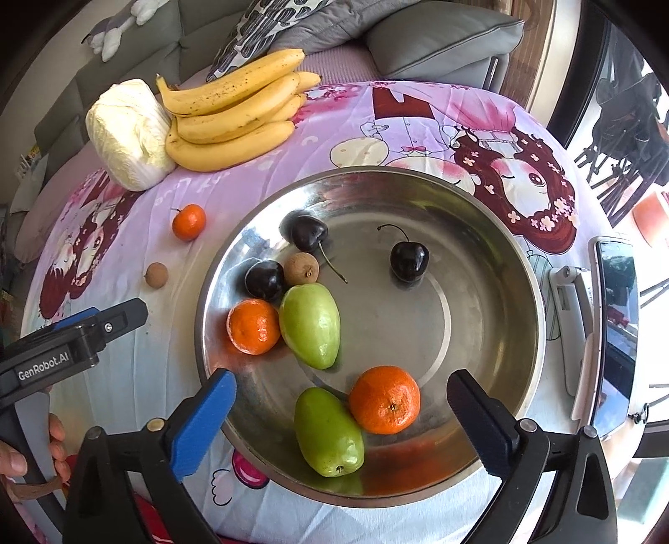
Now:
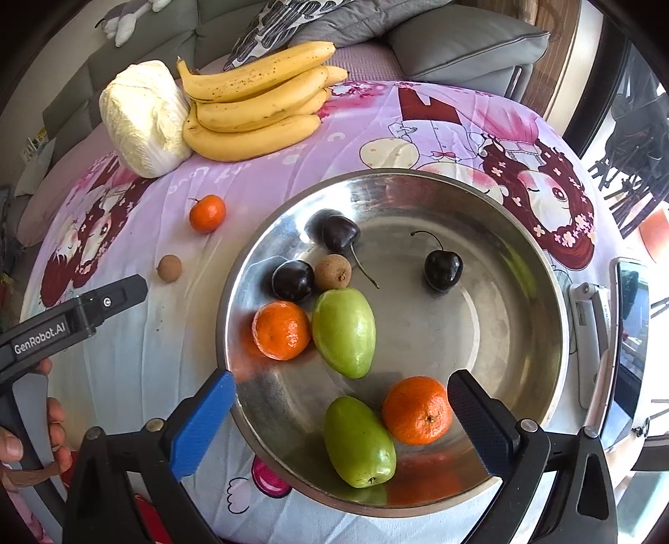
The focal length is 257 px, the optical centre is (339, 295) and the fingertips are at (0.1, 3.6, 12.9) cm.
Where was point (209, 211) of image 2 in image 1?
[189, 220]
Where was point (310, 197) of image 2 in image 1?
[279, 200]
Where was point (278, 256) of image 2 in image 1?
[251, 258]
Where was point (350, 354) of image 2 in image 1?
[313, 345]
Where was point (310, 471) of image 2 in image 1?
[284, 462]
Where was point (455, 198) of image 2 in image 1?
[423, 190]
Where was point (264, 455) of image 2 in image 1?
[241, 447]
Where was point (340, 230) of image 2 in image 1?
[308, 230]
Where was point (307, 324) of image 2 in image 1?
[276, 318]
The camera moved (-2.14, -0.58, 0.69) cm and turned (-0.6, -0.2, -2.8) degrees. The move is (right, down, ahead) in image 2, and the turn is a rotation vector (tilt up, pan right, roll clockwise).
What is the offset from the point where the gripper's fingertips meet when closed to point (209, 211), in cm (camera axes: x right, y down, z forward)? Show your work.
In image 1: (189, 220)
Lens distortion: too large to triangulate
Depth by eye ≈ 19.7 cm
Right of the camera ≈ -11.5 cm
Down from the camera ≈ -7.3 cm
Offset = (right, down, depth) - fingertips = (-11.5, -7.3, 19.7) - (0.1, 3.6, 12.9) = (-11.6, -10.9, 6.8) cm
Would the fingertips close on that exact spot? no
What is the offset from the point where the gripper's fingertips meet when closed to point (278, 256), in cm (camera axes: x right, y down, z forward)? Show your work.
In image 1: (251, 258)
Lens distortion: too large to triangulate
Depth by eye ≈ 18.1 cm
Right of the camera = (x - centre x) · depth / focal length = (278 - 339) · 18.1 / 257 = -4.3 cm
Down from the camera = (y - centre y) · depth / focal length = (256 - 295) · 18.1 / 257 = -2.7 cm
Offset = (right, down, depth) - fingertips = (-4.3, -2.7, 18.1) - (0.1, 3.6, 12.9) = (-4.4, -6.3, 5.2) cm
Would the fingertips close on that exact spot? no
